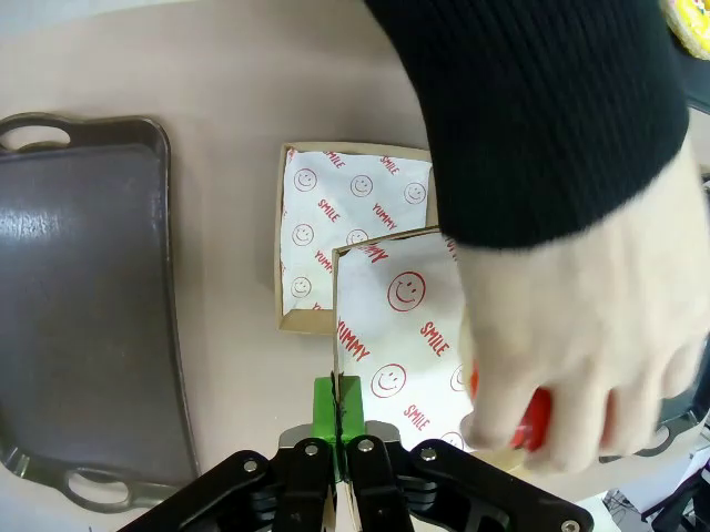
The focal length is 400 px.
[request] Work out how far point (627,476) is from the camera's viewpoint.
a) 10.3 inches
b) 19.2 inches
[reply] b
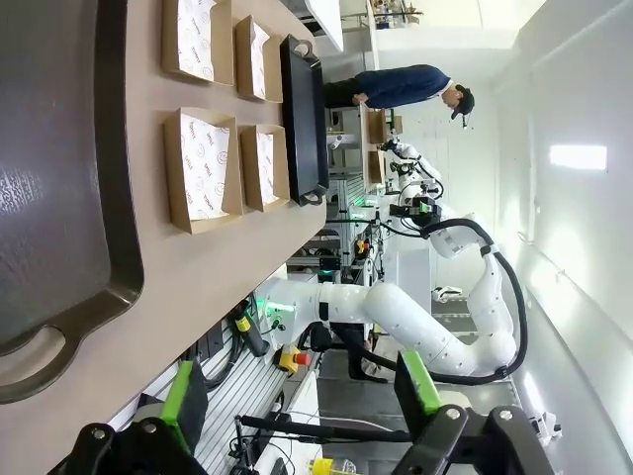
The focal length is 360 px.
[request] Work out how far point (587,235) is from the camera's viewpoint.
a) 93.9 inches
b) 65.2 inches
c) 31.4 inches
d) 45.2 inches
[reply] a
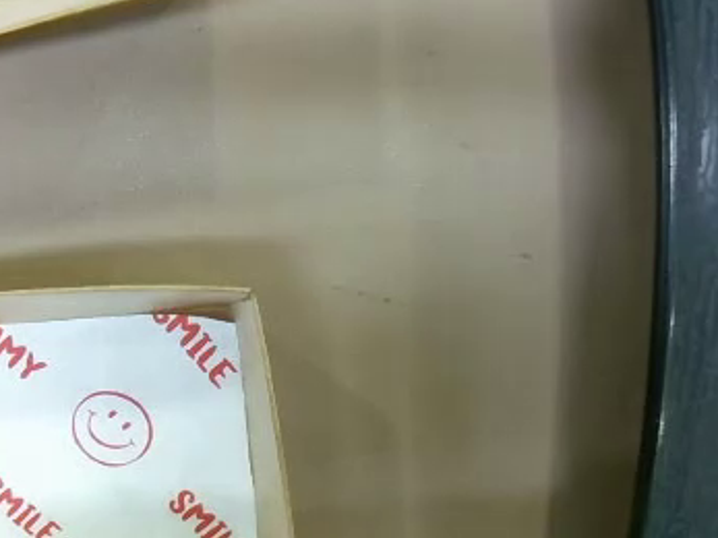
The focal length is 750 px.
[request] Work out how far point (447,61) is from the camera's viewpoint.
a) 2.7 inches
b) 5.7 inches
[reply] b
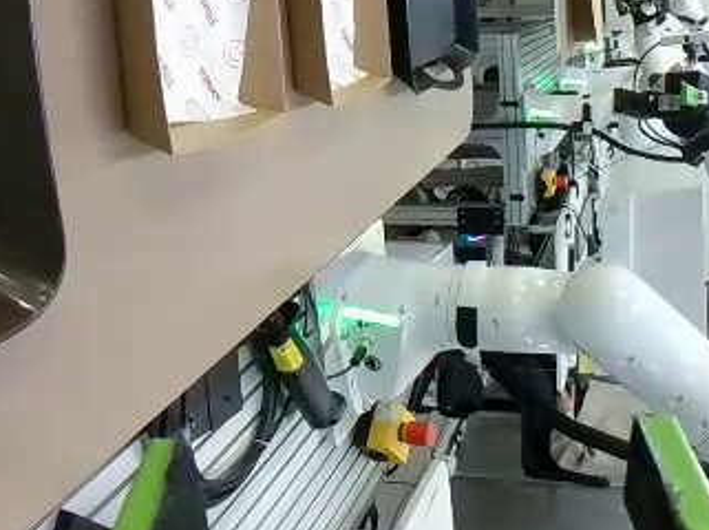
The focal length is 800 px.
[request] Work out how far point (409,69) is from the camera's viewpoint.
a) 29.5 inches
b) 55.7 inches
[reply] a
